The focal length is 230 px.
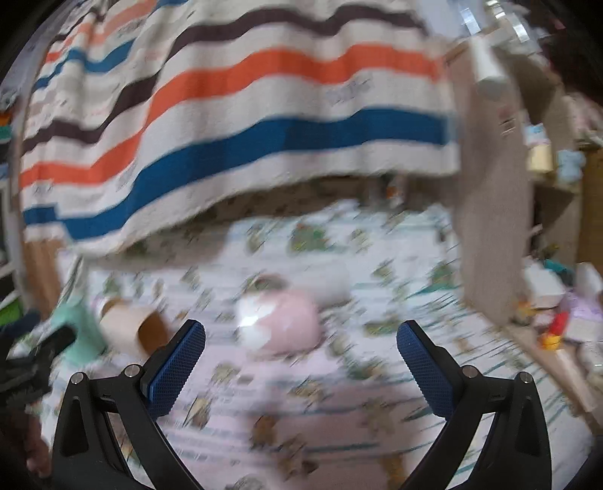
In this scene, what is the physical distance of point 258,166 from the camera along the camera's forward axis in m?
0.348

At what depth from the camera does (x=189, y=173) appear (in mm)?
315

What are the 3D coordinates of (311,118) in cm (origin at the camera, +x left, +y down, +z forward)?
(-1.8, -24.0, 35.9)

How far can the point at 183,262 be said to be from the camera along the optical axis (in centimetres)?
43.8

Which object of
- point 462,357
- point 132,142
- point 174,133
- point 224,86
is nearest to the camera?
point 462,357

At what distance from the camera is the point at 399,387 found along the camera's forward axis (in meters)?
0.209

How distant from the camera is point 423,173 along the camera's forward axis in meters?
0.345

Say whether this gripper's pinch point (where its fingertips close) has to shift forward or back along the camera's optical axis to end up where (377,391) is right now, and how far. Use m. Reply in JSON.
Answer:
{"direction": "forward", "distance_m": 0.081}

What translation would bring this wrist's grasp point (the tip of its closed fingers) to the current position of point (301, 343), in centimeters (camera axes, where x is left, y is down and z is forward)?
(0.1, 6.7, 12.9)

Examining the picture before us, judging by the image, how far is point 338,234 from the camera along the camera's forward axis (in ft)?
1.401

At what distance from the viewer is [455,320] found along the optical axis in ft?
1.025

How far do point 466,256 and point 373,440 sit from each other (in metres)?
0.373

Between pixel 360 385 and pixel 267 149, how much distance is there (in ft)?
1.144

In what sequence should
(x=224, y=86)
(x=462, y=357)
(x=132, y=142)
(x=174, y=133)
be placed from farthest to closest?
(x=132, y=142)
(x=224, y=86)
(x=174, y=133)
(x=462, y=357)

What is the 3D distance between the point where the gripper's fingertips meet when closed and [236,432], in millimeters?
151

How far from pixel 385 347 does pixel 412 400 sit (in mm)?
101

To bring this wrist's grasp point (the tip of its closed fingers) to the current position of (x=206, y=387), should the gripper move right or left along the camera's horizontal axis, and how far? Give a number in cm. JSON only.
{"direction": "left", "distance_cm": 11.2}

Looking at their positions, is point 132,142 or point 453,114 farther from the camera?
point 132,142

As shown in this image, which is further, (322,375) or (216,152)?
(216,152)

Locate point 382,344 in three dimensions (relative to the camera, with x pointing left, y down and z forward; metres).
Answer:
(-0.112, 0.124, 0.289)

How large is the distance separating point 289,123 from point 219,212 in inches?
11.02

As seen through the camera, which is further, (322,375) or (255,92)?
(255,92)

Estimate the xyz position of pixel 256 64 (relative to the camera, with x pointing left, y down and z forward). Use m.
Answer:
(0.076, -0.323, 0.290)

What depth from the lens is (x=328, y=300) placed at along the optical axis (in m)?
0.379

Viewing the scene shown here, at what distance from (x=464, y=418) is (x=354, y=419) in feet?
0.579

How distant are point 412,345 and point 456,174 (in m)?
0.423

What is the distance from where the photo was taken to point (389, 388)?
0.211 metres
